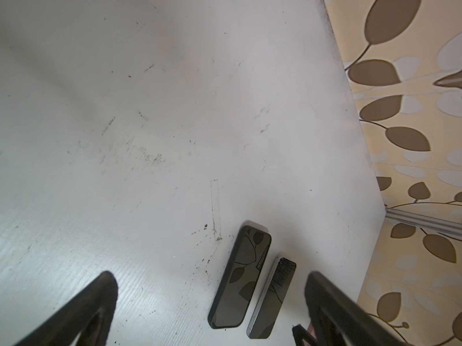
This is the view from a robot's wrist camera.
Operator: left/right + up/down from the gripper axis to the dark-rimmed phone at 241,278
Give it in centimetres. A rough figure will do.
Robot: It's 5 centimetres right and 19 centimetres down in the gripper's frame.
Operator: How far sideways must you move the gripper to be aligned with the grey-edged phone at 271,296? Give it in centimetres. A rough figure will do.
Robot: 12 centimetres right or so.
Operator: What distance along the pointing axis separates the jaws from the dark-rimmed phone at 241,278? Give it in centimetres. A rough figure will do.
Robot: 14 centimetres from the fingertips.
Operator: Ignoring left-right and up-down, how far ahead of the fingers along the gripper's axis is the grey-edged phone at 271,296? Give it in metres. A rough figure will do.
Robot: Something like 0.17 metres.
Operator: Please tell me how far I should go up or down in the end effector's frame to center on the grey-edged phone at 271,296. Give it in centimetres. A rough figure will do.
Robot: The up/down offset of the grey-edged phone at 271,296 from the tool axis, in the gripper's frame, is 27 centimetres down.
